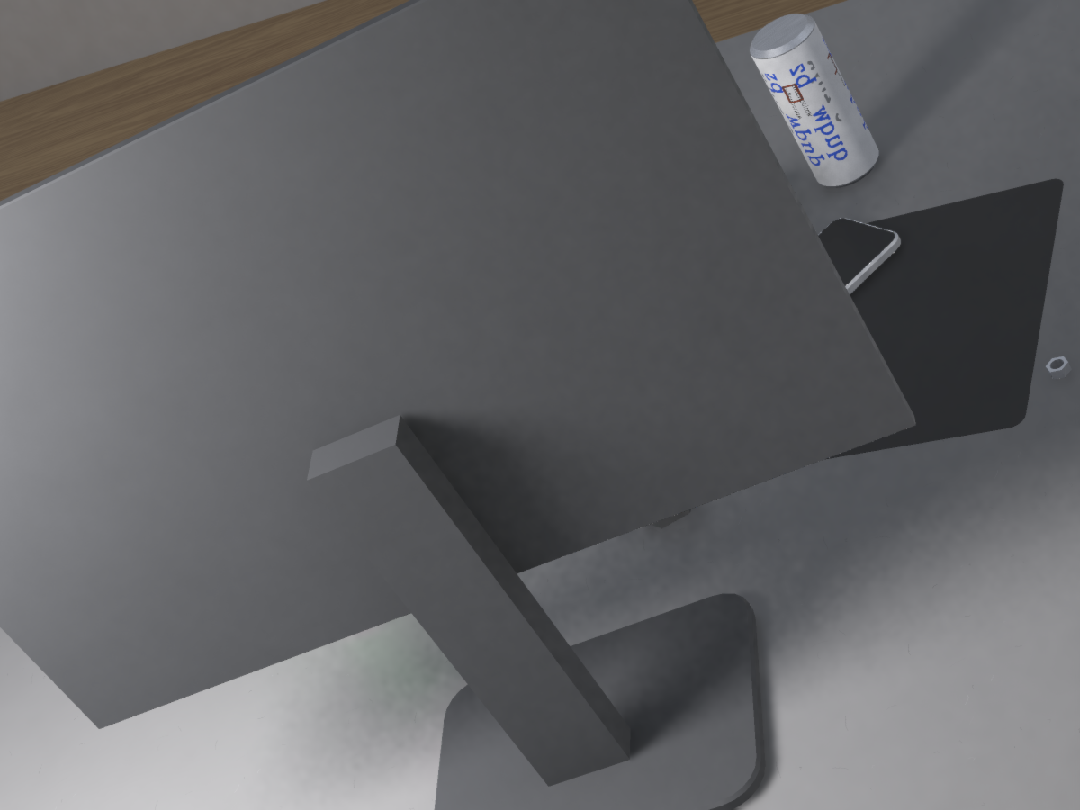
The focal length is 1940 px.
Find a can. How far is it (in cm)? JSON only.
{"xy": [814, 100], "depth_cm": 146.2}
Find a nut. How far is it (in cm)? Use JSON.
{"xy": [1058, 367], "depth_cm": 123.4}
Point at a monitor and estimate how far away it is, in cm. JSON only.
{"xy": [426, 384], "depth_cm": 101.8}
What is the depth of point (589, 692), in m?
1.133
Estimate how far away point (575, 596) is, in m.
1.307
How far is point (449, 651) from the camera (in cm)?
110.2
